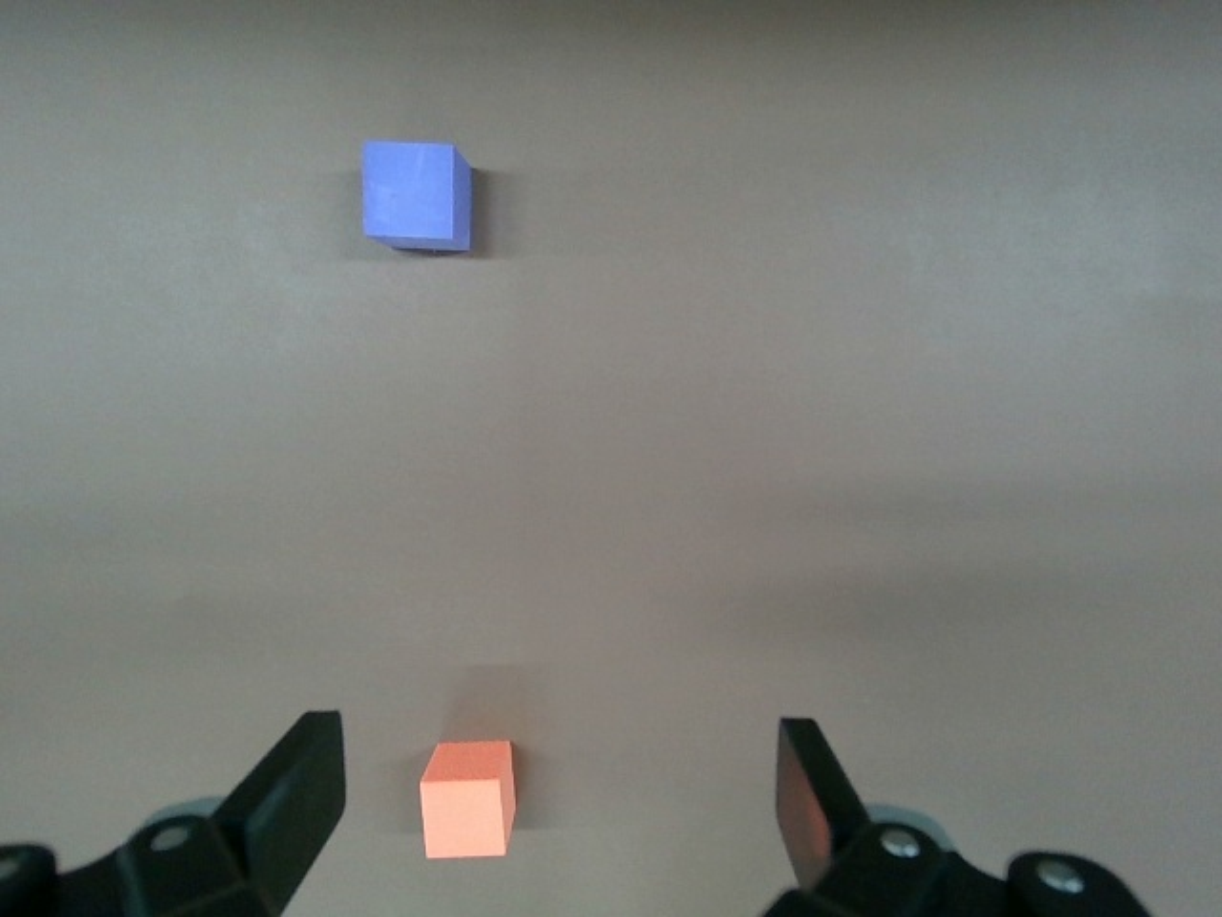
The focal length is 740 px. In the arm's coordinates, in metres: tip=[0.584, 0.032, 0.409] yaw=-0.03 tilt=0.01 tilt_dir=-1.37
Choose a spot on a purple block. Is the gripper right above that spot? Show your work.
Purple block: pixel (413, 193)
Where the gripper would land: (595, 472)
Error right in the picture ≈ -0.115 m
Error up in the picture ≈ 0.194 m
Picture right, in the arm's axes = (cos(yaw), sin(yaw)) = (cos(-0.03), sin(-0.03)) = (1.000, -0.030)
Picture up, in the arm's axes = (-sin(yaw), cos(yaw)) = (0.030, 1.000)
Move = error right × picture right + error up × picture up = -0.115 × (1.000, -0.030) + 0.194 × (0.030, 1.000) = (-0.109, 0.197) m
Target = tip + move = (0.584, 0.032) + (-0.109, 0.197) = (0.475, 0.229) m
Distance to move = √((-0.109)² + 0.197²) = 0.225 m
Lined up (within 0.02 m)? 0.225 ≥ 0.02, so no
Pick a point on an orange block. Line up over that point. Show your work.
Orange block: pixel (468, 799)
Where the gripper would land: (595, 472)
Error right in the picture ≈ -0.098 m
Error up in the picture ≈ -0.239 m
Picture right, in the arm's axes = (cos(yaw), sin(yaw)) = (cos(-0.03), sin(-0.03)) = (1.000, -0.030)
Picture up, in the arm's axes = (-sin(yaw), cos(yaw)) = (0.030, 1.000)
Move = error right × picture right + error up × picture up = -0.098 × (1.000, -0.030) + (-0.239) × (0.030, 1.000) = (-0.105, -0.236) m
Target = tip + move = (0.584, 0.032) + (-0.105, -0.236) = (0.479, -0.204) m
Distance to move = √((-0.105)² + (-0.236)²) = 0.258 m
Lined up already (within 0.02 m)? 0.258 ≥ 0.02, so no
